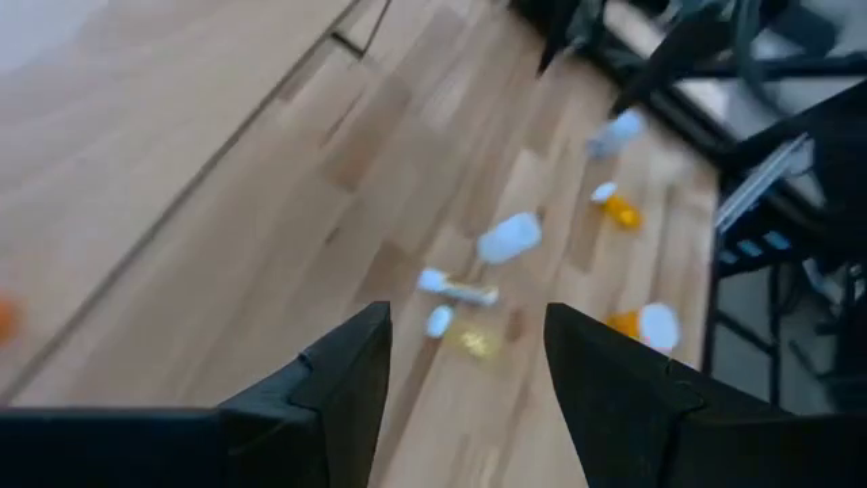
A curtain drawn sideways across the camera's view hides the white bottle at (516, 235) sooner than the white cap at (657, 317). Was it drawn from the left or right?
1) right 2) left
2
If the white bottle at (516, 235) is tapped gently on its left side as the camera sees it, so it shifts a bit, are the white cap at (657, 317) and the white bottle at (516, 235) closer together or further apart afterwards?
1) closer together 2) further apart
1
